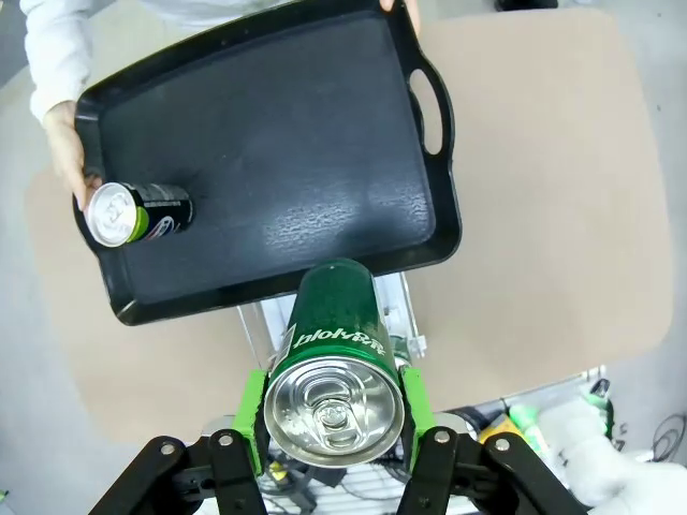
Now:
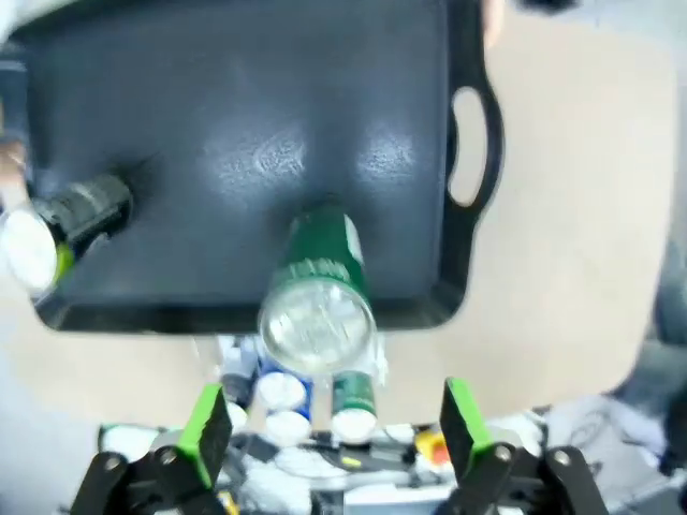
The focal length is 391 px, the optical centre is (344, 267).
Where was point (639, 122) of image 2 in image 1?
[599, 78]
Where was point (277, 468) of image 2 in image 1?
[346, 492]
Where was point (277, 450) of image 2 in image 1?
[344, 472]
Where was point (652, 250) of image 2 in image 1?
[652, 191]
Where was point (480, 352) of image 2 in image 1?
[512, 319]
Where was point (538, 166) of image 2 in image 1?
[516, 136]
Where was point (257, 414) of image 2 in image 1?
hidden
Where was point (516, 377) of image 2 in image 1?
[555, 341]
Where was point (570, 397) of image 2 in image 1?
[617, 358]
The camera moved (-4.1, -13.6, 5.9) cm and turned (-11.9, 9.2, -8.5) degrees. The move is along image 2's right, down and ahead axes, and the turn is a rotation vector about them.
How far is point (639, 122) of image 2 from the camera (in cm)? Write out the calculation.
Same point in image 1: (599, 78)
Lens distortion: too large to triangulate
Depth: about 41.3 cm
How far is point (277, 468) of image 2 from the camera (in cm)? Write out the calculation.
Same point in image 1: (346, 492)
Lens distortion: too large to triangulate
Depth: about 83.0 cm
